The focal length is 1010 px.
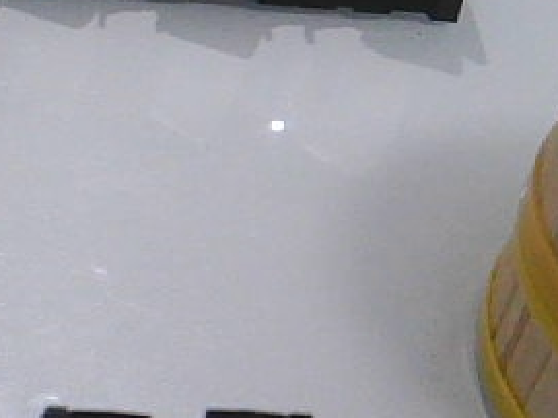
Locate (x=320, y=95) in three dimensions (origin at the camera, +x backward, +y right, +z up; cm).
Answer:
(-55.4, 2.2, 6.1)

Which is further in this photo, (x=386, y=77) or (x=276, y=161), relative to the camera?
(x=386, y=77)

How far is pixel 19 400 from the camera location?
1.231 feet

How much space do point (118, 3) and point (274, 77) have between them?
110mm

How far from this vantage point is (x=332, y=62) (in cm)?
57.9

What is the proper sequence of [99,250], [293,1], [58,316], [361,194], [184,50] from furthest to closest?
[293,1] > [184,50] > [361,194] > [99,250] > [58,316]

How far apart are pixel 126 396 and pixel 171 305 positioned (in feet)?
0.170

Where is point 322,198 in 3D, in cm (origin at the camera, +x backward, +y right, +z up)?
(-49.0, 2.1, 0.5)

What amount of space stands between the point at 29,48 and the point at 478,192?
0.251 meters

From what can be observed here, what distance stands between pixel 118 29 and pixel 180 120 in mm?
89

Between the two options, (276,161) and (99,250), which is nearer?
(99,250)

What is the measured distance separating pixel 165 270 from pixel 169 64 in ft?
0.523

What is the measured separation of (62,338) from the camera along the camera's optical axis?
401 millimetres

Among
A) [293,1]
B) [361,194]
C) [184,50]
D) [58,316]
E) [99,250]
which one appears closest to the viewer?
[58,316]

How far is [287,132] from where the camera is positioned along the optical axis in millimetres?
525

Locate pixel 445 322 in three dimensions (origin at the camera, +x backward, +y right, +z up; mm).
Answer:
(-440, 71, -49)

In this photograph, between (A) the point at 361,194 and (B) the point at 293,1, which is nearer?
(A) the point at 361,194

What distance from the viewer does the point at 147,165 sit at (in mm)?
490

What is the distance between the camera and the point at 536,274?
373mm

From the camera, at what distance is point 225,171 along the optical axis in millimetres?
495

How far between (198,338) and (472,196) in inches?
6.62

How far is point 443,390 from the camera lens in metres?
0.411

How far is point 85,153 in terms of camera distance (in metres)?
0.491
